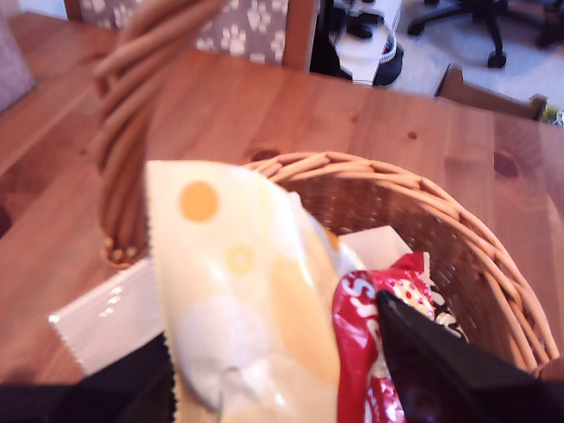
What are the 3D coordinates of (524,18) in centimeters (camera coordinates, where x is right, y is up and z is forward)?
(131.2, 104.4, 222.1)

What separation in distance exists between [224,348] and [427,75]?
2.05 m

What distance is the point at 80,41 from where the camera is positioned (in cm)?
50.5

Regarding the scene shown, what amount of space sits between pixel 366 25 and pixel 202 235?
4.516 feet

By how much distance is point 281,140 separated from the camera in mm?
406

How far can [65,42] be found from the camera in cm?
50.1

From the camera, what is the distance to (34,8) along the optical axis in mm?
547

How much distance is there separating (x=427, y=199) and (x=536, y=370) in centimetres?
8.8

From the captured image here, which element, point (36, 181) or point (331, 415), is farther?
point (36, 181)

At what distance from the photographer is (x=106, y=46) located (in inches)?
19.71

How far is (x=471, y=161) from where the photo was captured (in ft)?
1.31

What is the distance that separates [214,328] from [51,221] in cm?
30.3

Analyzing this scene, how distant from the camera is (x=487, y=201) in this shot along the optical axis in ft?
1.20

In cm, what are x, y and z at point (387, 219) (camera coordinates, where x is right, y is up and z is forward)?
(5.8, -0.4, 22.5)

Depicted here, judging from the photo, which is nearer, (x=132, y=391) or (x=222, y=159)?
(x=132, y=391)

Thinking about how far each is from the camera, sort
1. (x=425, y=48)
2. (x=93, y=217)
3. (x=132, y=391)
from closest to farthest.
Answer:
(x=132, y=391) < (x=93, y=217) < (x=425, y=48)

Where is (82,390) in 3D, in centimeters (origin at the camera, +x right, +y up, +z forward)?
(-3.0, -2.7, 6.1)

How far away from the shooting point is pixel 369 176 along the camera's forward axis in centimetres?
21.2

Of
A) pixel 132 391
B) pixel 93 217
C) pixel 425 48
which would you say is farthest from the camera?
pixel 425 48

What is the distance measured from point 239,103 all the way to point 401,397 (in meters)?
0.38

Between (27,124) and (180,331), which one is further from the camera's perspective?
(27,124)

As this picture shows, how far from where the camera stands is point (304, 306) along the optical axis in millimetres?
90

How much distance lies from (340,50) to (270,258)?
48.88 inches
